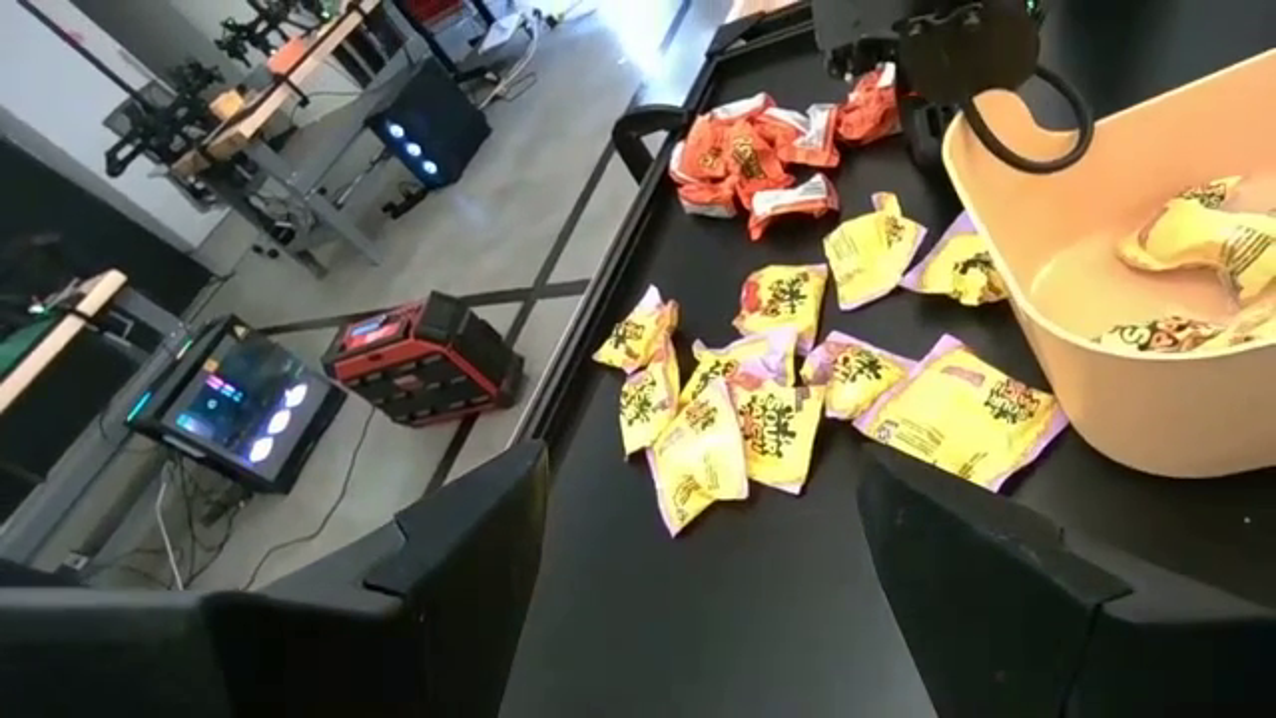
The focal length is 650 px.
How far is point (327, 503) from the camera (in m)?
2.23
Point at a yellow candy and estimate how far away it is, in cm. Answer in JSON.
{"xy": [963, 417], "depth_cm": 32.9}
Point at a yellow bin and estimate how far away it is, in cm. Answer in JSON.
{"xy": [1171, 409], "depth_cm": 21.8}
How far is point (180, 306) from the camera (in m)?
4.30
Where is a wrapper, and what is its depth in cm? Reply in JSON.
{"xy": [852, 367], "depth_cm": 37.0}
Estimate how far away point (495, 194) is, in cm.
309.7
